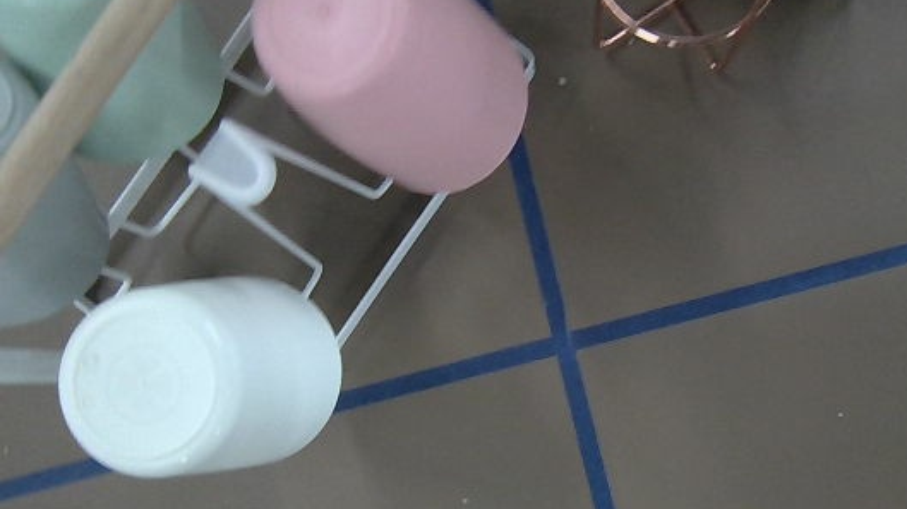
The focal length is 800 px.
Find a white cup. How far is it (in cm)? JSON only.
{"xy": [208, 374], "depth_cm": 24.6}
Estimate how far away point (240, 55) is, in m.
0.402
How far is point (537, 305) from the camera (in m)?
0.400
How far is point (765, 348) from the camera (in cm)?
39.8
